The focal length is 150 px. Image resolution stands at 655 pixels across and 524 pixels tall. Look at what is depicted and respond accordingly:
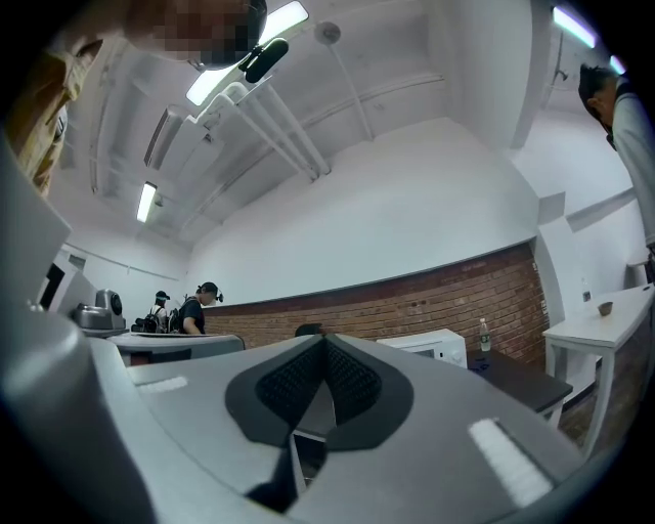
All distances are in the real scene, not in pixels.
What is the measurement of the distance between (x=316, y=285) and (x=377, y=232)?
69.0 centimetres

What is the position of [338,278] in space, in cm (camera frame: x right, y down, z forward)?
(9.1, 16.3, 128.5)

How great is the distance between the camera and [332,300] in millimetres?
1403

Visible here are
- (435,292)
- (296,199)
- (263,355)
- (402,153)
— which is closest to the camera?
(263,355)

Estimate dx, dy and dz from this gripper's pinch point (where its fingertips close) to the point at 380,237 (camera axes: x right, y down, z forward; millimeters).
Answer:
(434, -228, 1097)

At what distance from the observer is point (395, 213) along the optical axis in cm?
118.9

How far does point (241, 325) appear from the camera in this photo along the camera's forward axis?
1916 millimetres

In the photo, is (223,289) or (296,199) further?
(223,289)

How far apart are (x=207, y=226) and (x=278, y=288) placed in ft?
8.570

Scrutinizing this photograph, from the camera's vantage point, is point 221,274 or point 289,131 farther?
point 221,274

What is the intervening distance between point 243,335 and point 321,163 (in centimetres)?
243.4

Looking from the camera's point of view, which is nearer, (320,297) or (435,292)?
(435,292)

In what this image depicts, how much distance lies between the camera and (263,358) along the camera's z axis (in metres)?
0.068

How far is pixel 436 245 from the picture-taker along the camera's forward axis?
0.984 metres

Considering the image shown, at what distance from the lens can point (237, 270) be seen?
201.4 cm

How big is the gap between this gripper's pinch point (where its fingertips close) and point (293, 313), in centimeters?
158.8

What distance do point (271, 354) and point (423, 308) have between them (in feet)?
4.143

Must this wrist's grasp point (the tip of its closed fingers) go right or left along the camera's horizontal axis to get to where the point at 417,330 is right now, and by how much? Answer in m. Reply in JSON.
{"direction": "right", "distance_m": 0.682}

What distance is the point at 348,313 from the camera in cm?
129.8

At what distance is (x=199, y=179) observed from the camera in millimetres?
1806

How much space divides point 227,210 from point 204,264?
4.253ft

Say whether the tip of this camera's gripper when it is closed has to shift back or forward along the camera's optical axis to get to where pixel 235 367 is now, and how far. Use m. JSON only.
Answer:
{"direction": "back", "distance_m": 0.053}

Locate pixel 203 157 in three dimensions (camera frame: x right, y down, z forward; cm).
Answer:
(-159.0, -131.3, 143.1)

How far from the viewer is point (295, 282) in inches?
58.39

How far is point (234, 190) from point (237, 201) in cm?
23.5

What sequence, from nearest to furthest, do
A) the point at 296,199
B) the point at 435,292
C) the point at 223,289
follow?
the point at 435,292 → the point at 296,199 → the point at 223,289

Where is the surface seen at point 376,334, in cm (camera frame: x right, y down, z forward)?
(39.3, 60.3, 114.3)
